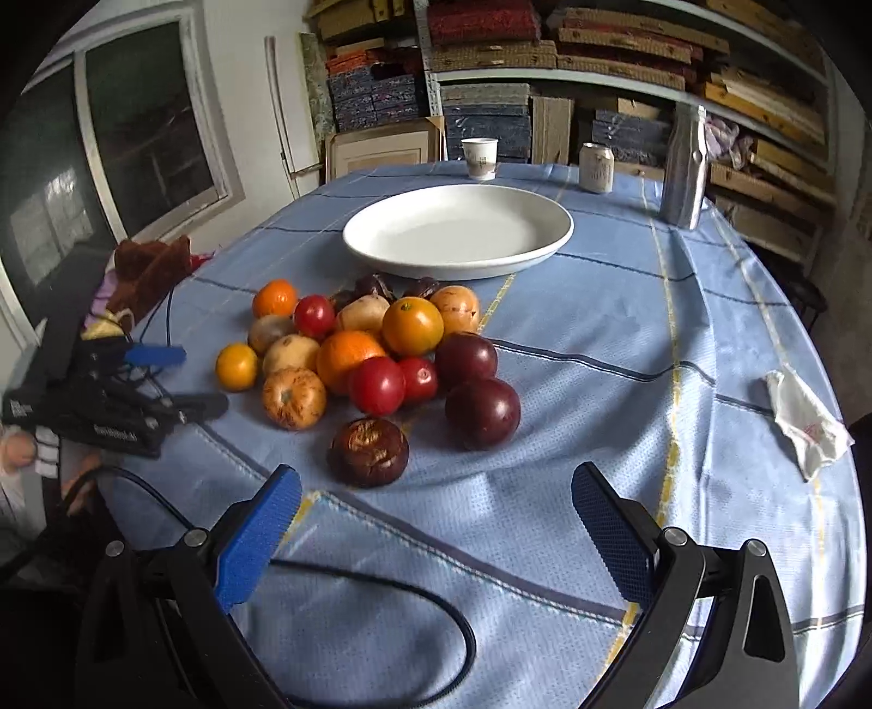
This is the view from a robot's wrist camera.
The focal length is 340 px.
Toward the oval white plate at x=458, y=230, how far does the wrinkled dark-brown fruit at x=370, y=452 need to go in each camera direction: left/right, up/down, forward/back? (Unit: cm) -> right by 5.6 centimetres, up by 21.0 centimetres, forward by 22.6 centimetres
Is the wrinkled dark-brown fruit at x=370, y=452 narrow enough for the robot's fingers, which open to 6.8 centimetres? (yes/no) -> yes
